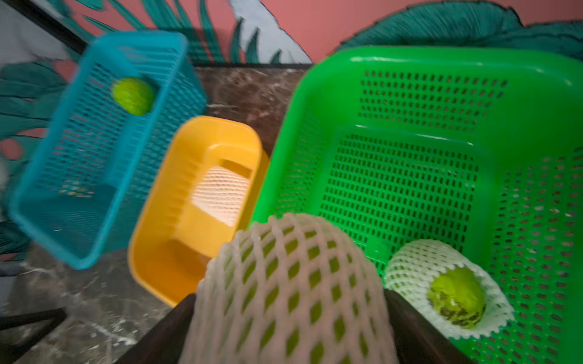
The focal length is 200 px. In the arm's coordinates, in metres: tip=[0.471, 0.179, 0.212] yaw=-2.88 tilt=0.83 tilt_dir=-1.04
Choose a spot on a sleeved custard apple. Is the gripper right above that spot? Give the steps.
Sleeved custard apple: pixel (283, 252)
Spot straight below the gripper: (289, 303)
Offset right in the image ≈ 0.008 m (measured parallel to the ground, though from here the point appears left of the landing spot)
Offset up in the image ≈ 0.021 m
Image right, in the arm's axes = (cos(yaw), sin(yaw)) = (cos(-2.88), sin(-2.88)) = (-0.966, -0.259)
Image up, in the arm's axes = (-sin(yaw), cos(yaw)) = (0.259, -0.966)
Move = offset right × image right + offset up × image up = 0.008 × (-0.966, -0.259) + 0.021 × (0.259, -0.966) = (-0.002, -0.022) m
New position = tip + move = (0.471, 0.179) + (-0.002, -0.022) = (0.469, 0.157) m
Distance to move = √((-0.002)² + (-0.022)²) = 0.022 m
Lined up (within 0.02 m)? 0.022 ≥ 0.02, so no
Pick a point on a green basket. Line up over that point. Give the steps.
Green basket: pixel (441, 56)
Spot straight below the gripper: (289, 303)
Offset right in the image ≈ 0.126 m
Offset up in the image ≈ 0.190 m
Image right, in the arm's axes = (cos(yaw), sin(yaw)) = (cos(-2.88), sin(-2.88)) = (-0.966, -0.259)
Image up, in the arm's axes = (-sin(yaw), cos(yaw)) = (0.259, -0.966)
Move = offset right × image right + offset up × image up = 0.126 × (-0.966, -0.259) + 0.190 × (0.259, -0.966) = (-0.073, -0.216) m
New position = tip + move = (0.471, 0.179) + (-0.073, -0.216) = (0.398, -0.037) m
Distance to move = √((-0.073)² + (-0.216)²) = 0.228 m
Lined up to begin with (within 0.02 m)? 0.228 ≥ 0.02, so no
